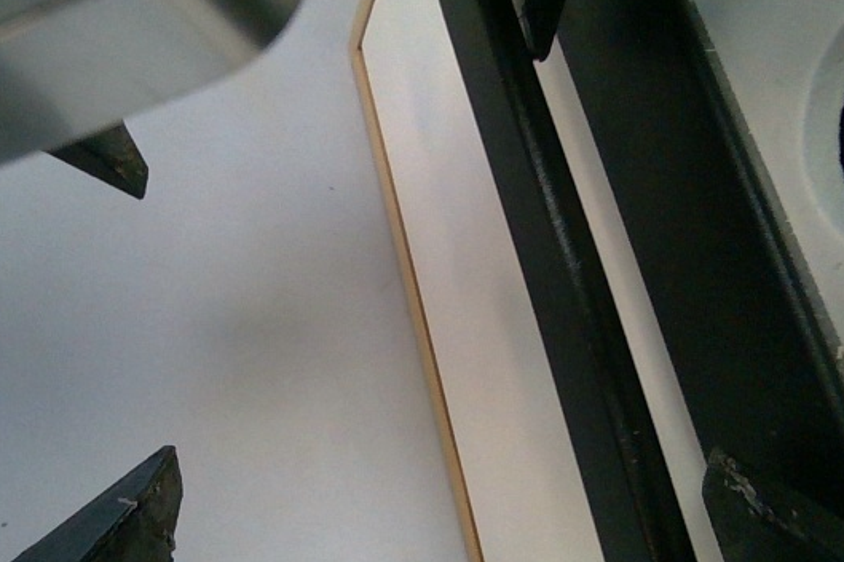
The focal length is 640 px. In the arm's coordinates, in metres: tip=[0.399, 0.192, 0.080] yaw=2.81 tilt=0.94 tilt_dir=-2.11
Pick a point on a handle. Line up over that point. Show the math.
Handle: at (568, 328)
Going straight down, the gripper lands at: (286, 524)
Offset right in the picture ≈ 0.016 m
Offset up in the picture ≈ 0.017 m
Picture right, in the arm's axes = (cos(yaw), sin(yaw)) = (cos(2.81), sin(2.81)) = (-0.946, 0.326)
Picture up, in the arm's axes = (-sin(yaw), cos(yaw)) = (-0.326, -0.946)
Move = offset right × picture right + offset up × picture up = 0.016 × (-0.946, 0.326) + 0.017 × (-0.326, -0.946) = (-0.021, -0.011) m
New position = tip + move = (0.399, 0.192) + (-0.021, -0.011) = (0.378, 0.181) m
Length of the move = √((-0.021)² + (-0.011)²) = 0.024 m
Already lined up (within 0.02 m)? 0.024 ≥ 0.02, so no
